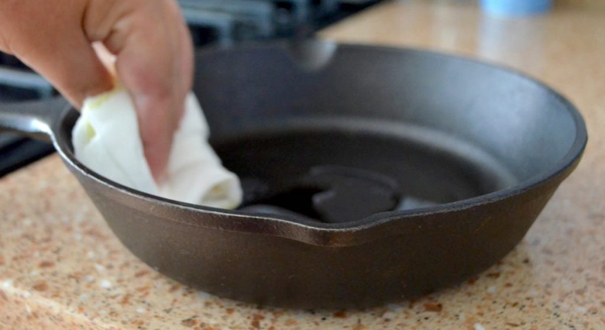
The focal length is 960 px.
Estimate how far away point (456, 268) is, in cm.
46.4
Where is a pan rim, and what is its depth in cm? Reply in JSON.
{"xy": [363, 222], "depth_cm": 41.8}
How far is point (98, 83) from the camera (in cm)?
52.3
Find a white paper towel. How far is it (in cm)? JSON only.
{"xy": [130, 164], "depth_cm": 52.9}
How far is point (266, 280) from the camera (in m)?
0.455
